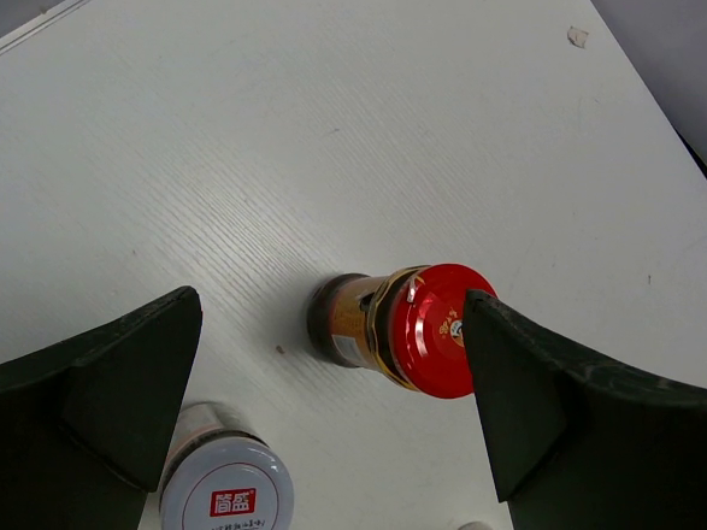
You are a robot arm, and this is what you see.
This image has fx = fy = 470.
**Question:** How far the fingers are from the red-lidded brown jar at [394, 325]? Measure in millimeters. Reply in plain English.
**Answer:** Right now, the red-lidded brown jar at [394, 325] is 78 millimeters from the gripper tips.

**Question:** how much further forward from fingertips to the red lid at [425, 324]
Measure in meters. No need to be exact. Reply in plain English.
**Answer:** The axial distance from the jaws to the red lid at [425, 324] is 0.03 meters.

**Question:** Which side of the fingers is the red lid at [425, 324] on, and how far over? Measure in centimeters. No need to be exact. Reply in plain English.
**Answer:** The left/right gap between the gripper fingers and the red lid at [425, 324] measures 4 centimeters to the right.

